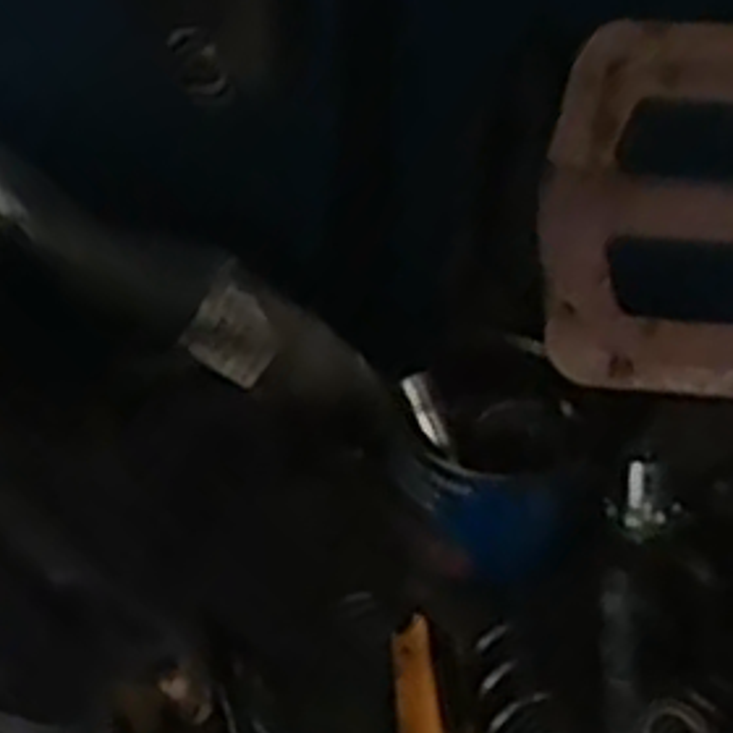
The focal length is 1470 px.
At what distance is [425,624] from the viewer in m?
0.70

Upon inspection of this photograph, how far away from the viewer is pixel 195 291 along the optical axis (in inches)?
30.21

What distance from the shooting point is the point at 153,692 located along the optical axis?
0.61 m

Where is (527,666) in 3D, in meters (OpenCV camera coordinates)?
(0.075, 0.141, 0.691)

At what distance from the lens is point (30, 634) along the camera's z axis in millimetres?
591

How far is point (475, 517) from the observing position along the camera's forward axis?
2.493 ft

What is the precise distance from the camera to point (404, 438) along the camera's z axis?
73.6 centimetres

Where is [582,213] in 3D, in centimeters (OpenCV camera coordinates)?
(6.4, -4.5, 45.9)

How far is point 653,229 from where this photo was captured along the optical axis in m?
0.46

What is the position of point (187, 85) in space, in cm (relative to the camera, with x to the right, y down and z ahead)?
(-8.5, -13.1, 70.1)

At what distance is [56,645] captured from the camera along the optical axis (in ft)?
1.95

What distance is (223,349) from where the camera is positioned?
790 mm
